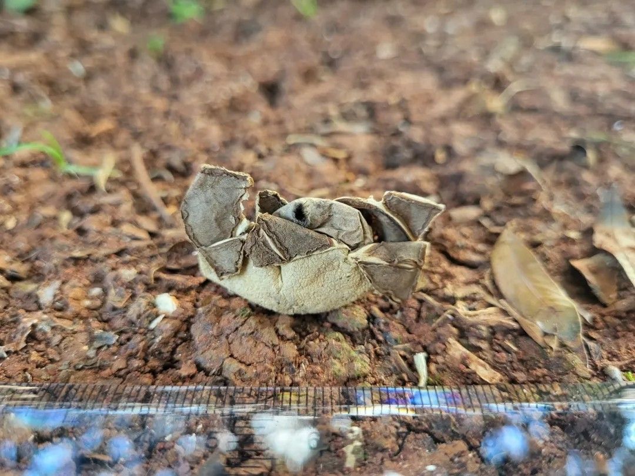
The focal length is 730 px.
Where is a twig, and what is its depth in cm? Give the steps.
Pixel: (148, 183)
Endpoints: (132, 146), (170, 225)
Span in the image = sqrt((170 - 132)^2 + (225 - 146)^2) = 88 px
Actual span ≈ 1.3 cm
Distance from the camera = focal length * actual span / span in the image = 730 * 1.3 / 88 = 10.8 cm
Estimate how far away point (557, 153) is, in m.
0.109
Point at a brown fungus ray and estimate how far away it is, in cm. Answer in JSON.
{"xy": [214, 205], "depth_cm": 7.6}
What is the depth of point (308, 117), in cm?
12.1
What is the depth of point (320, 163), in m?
0.110
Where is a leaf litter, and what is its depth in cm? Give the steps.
Pixel: (535, 295)
Endpoints: (497, 240), (578, 355)
Span in the image = sqrt((578 - 497)^2 + (355 - 240)^2) = 141 px
Actual span ≈ 1.6 cm
Distance from the camera = focal length * actual span / span in the image = 730 * 1.6 / 141 = 8.3 cm
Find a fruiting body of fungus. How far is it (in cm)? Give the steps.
Pixel: (307, 243)
Endpoints: (187, 231), (425, 256)
Span in the image = sqrt((425 - 187)^2 + (256 - 231)^2) = 239 px
Actual span ≈ 2.5 cm
Distance from the camera = focal length * actual span / span in the image = 730 * 2.5 / 239 = 7.6 cm
